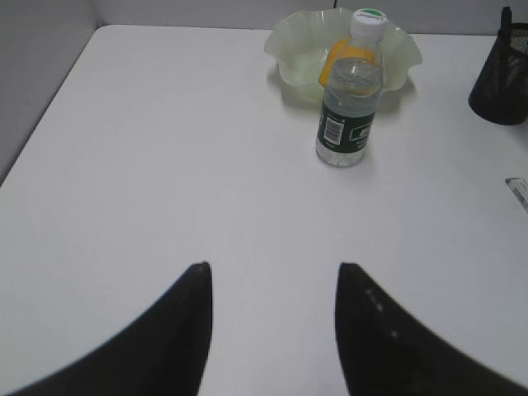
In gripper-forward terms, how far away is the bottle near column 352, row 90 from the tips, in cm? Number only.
31
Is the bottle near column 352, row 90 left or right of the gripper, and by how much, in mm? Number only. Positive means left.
-83
